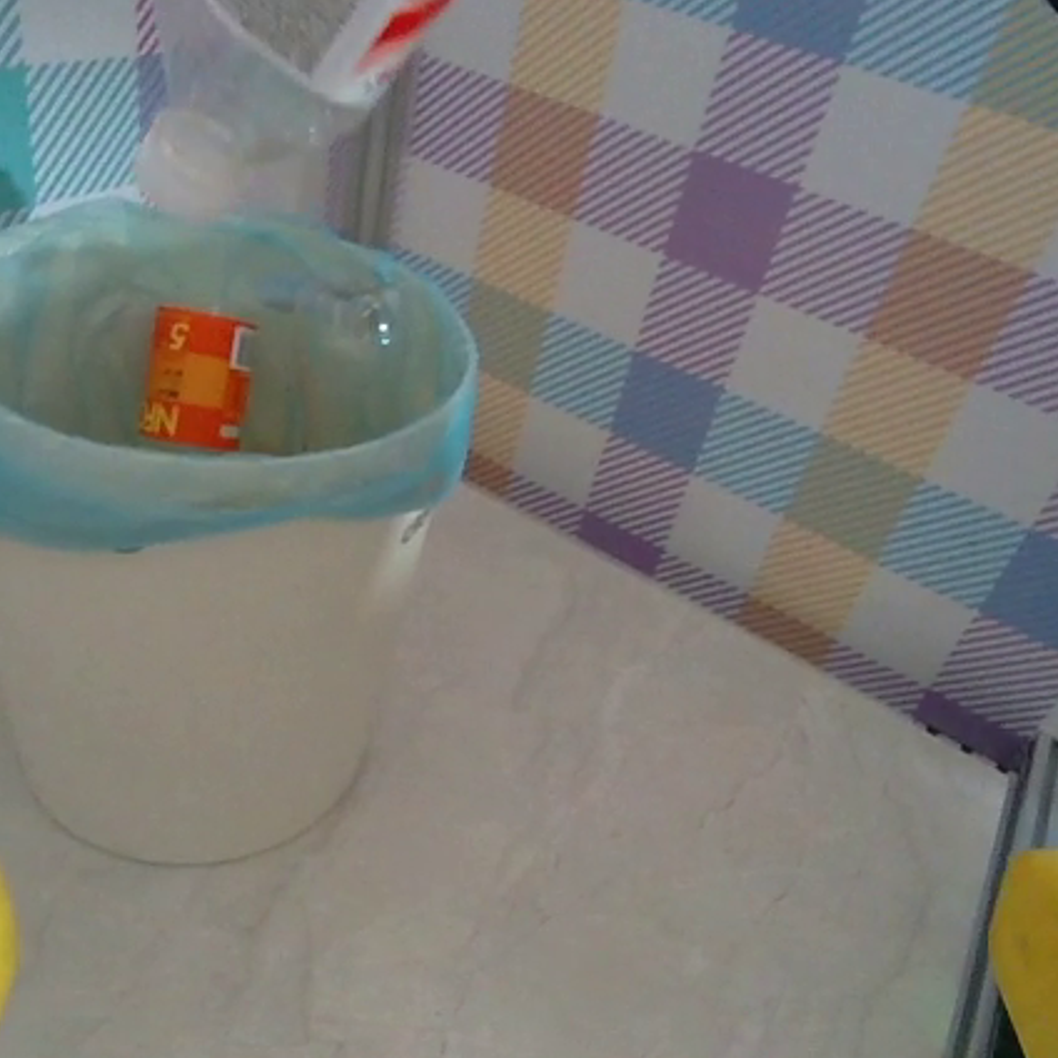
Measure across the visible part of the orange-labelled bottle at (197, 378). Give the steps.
Physical size ~ 5.5 cm
Endpoints: (149, 372), (248, 385)
Apparent size = sqrt((248 - 149)**2 + (385 - 372)**2) = 100 px
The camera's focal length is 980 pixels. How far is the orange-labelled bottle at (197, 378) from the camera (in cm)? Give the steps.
Depth = focal length * physical size / apparent size = 980 * 5.5 / 100 = 53.9 cm
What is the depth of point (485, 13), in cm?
80.8
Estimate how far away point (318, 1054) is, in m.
0.50
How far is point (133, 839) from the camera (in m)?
0.55
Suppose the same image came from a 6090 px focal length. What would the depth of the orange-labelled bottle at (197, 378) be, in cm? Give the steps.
Depth = focal length * physical size / apparent size = 6090 * 5.5 / 100 = 334.9 cm
